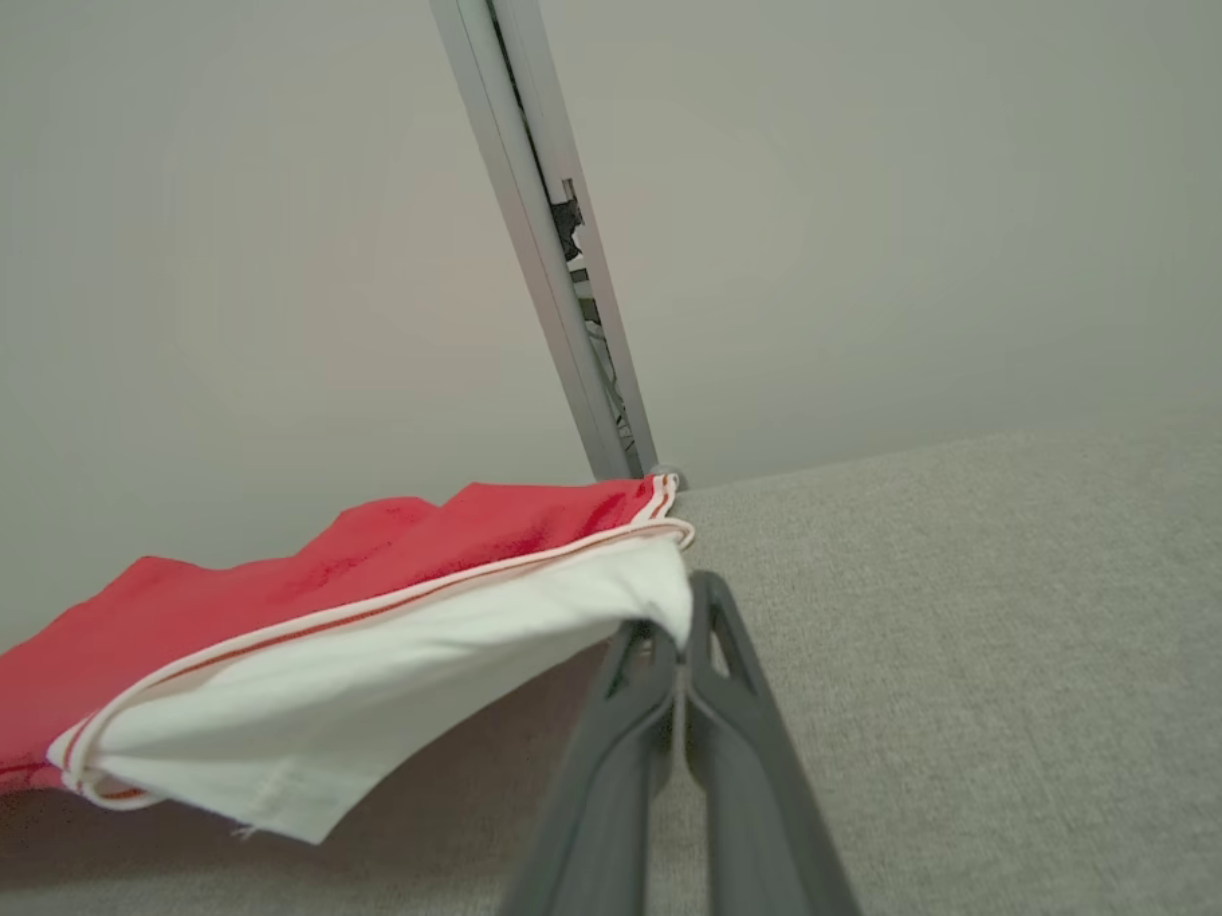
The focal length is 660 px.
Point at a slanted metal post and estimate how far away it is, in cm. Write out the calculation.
Position in the image: (546, 243)
Opposite edges: (513, 245), (595, 219)
Span in pixels = √((595 - 513)² + (245 - 219)²) = 86 px
Actual span ≈ 7.0 cm
Depth = focal length × actual span / span in pixels = 660 × 7.0 / 86 = 53.7 cm
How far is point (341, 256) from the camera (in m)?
0.55
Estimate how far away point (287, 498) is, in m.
0.67
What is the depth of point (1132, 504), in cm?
26.3
